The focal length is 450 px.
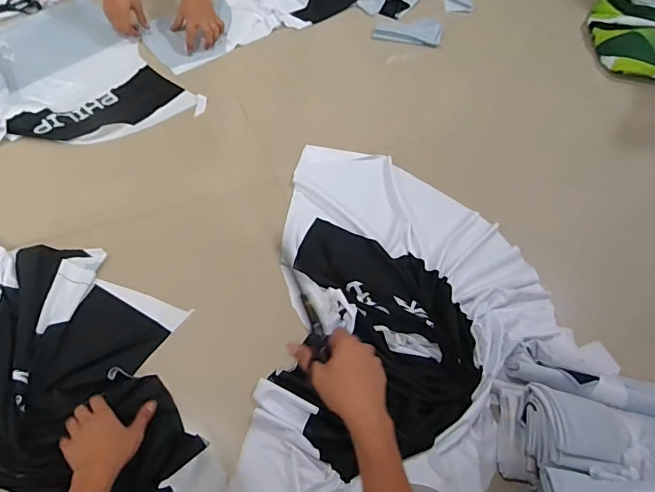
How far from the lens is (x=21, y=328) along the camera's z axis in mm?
715

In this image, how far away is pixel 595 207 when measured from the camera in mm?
1356

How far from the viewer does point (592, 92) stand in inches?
53.22

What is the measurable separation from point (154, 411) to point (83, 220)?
0.444 meters

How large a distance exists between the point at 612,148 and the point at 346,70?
0.750 meters

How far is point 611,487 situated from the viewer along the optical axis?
0.649m

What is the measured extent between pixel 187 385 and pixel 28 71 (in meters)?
0.877

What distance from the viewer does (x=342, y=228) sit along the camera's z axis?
0.930m

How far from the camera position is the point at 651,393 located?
2.561 ft

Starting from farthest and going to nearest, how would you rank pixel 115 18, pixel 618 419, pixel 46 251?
1. pixel 115 18
2. pixel 46 251
3. pixel 618 419

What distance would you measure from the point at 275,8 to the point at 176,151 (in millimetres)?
560

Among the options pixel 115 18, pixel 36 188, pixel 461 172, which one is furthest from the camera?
pixel 461 172

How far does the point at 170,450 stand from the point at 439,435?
0.425 metres

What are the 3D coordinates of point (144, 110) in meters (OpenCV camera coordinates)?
(-0.435, -0.316, 1.049)

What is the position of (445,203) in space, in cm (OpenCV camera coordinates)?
(25.1, -8.8, 100.3)

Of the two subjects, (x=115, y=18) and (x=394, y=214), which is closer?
(x=394, y=214)

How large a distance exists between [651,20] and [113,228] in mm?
1442

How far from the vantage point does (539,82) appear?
1.559 meters

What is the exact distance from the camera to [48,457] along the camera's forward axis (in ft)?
2.024

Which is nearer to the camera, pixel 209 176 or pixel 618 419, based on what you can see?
pixel 618 419

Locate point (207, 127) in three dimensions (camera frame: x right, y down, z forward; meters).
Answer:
(-0.286, -0.277, 1.062)

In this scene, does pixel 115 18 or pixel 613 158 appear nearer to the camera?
pixel 115 18

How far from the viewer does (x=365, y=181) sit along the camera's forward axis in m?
1.004
